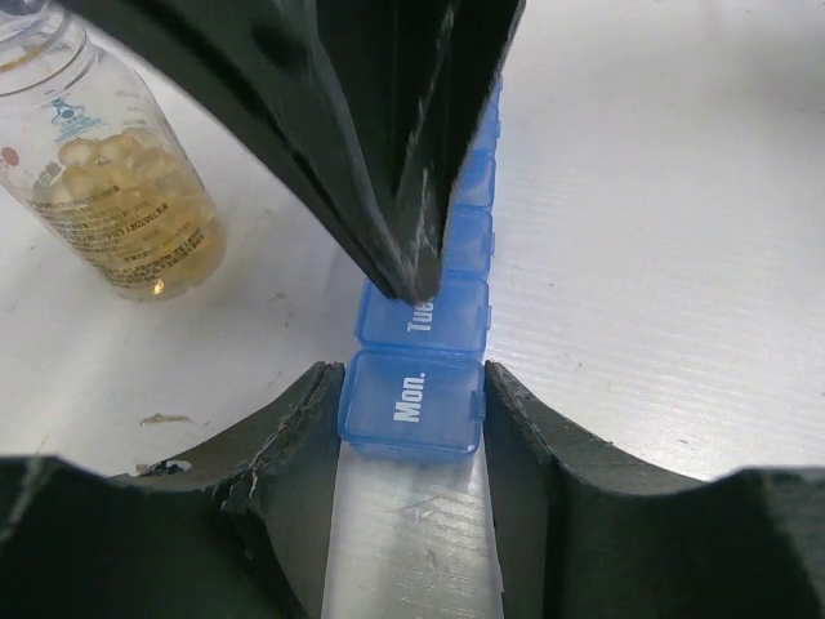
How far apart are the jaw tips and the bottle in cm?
10.9
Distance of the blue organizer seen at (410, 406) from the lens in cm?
13.8
